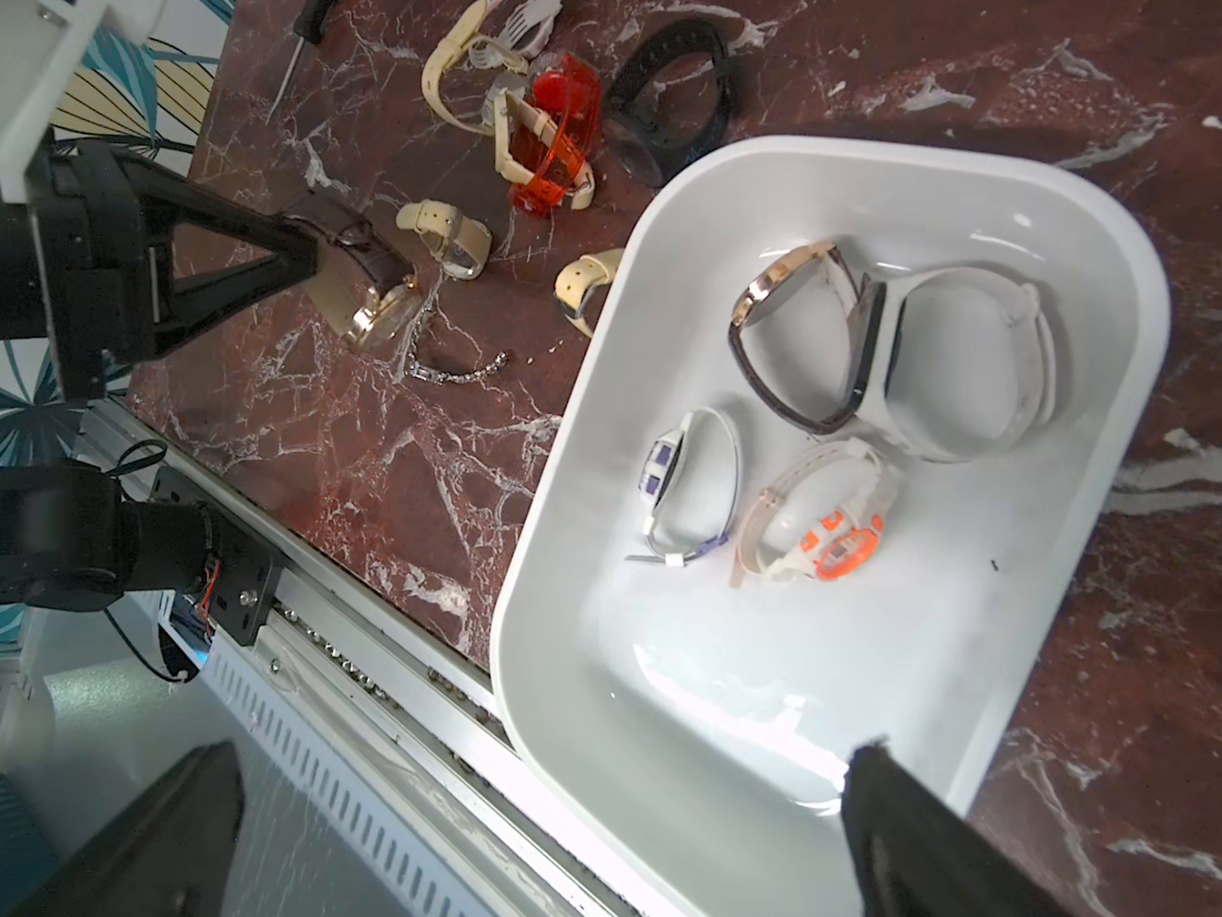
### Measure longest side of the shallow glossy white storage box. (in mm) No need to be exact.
243

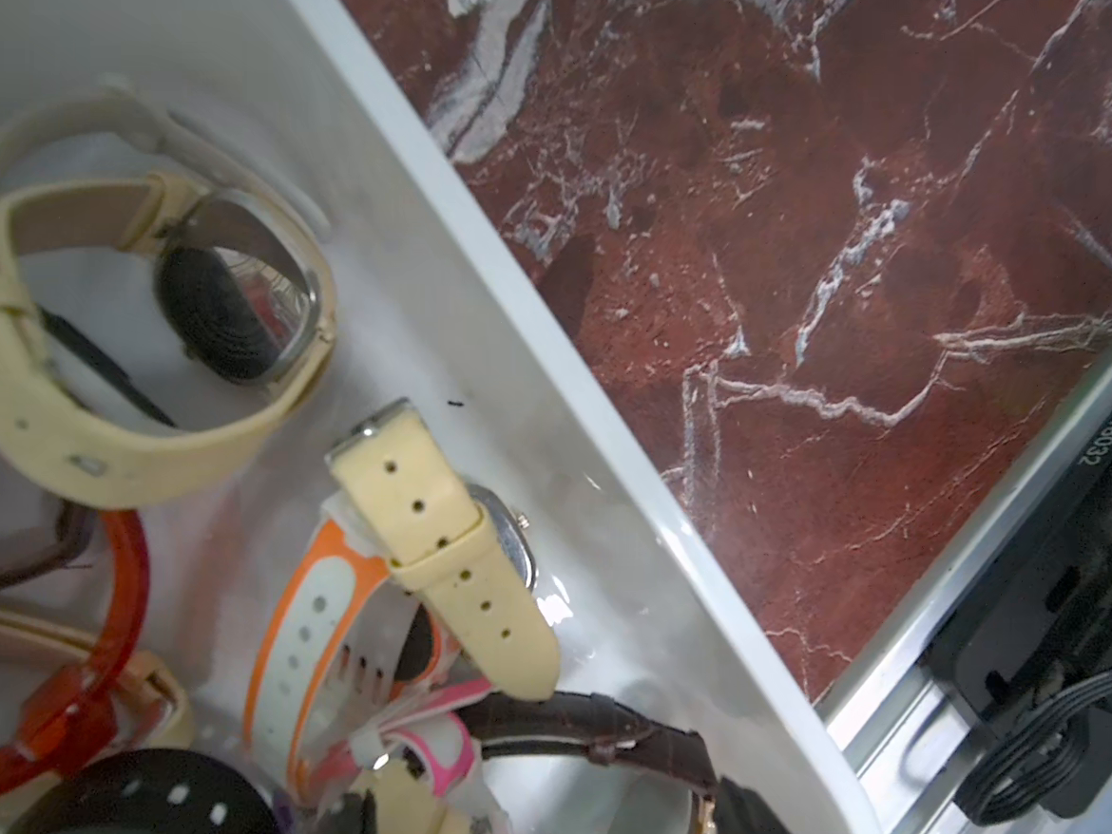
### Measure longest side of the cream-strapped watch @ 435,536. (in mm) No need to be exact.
55

